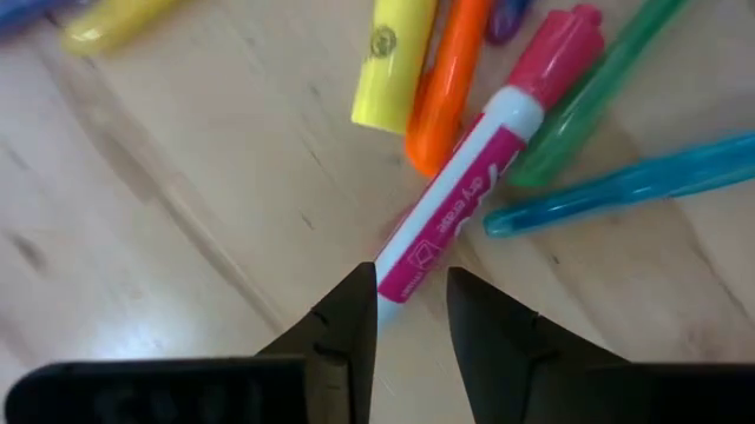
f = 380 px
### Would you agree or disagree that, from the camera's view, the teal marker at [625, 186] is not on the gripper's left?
agree

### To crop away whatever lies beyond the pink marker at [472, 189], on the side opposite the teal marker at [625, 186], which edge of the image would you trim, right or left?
left

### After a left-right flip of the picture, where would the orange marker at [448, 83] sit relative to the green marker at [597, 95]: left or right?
right

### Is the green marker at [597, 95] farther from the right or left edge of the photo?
left

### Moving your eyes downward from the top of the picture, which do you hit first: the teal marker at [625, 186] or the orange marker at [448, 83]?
the orange marker

